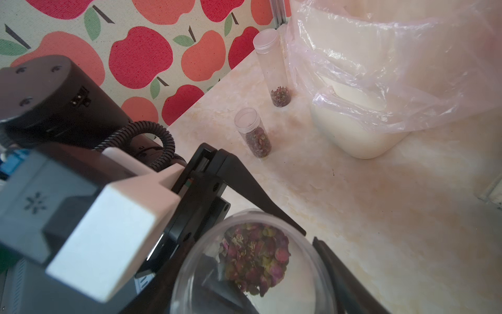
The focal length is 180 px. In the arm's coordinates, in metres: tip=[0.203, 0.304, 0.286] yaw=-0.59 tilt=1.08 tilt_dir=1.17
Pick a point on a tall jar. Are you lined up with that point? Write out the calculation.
Tall jar: pixel (267, 48)
Spot straight below the gripper: (303, 268)
Offset right in the picture ≈ -0.002 m
Offset up in the picture ≈ 0.361 m
Picture right, in the arm's axes = (cos(yaw), sin(yaw)) = (cos(-0.59), sin(-0.59)) = (0.831, -0.556)
Picture up, in the arm's axes = (-sin(yaw), cos(yaw)) = (0.556, 0.831)
Move = offset right × picture right + offset up × picture up = -0.002 × (0.831, -0.556) + 0.361 × (0.556, 0.831) = (0.199, 0.301) m
Goal = tip + move = (0.203, 0.304) + (0.199, 0.301) = (0.402, 0.605) m
Distance to move = √(0.199² + 0.301²) = 0.361 m
Lined up (within 0.02 m)? 0.361 ≥ 0.02, so no
